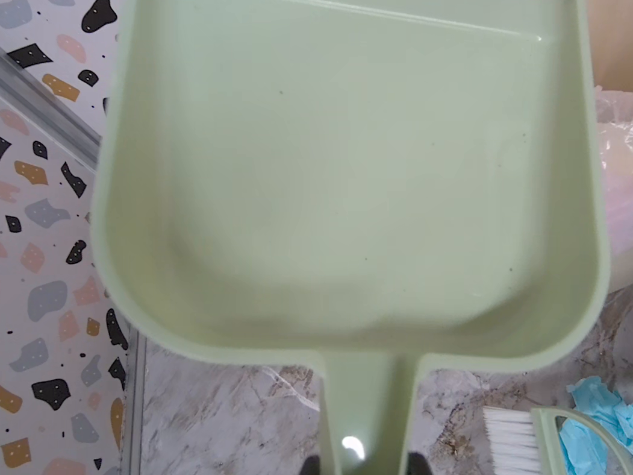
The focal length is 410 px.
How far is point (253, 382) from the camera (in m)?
0.45
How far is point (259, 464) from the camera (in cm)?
40.6
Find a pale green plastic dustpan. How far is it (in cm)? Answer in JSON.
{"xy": [349, 217], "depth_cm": 11.7}
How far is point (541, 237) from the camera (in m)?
0.12
